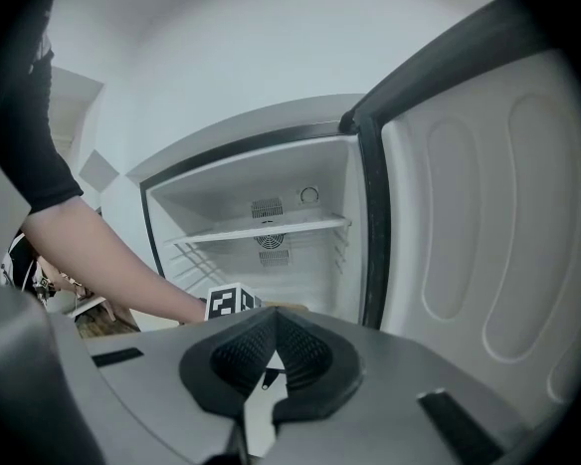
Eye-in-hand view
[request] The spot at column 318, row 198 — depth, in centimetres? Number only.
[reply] 39.3
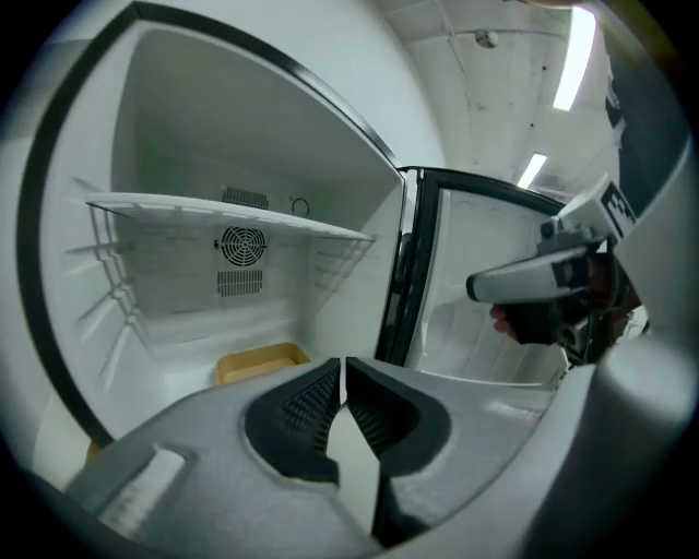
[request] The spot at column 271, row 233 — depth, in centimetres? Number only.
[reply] 30.2
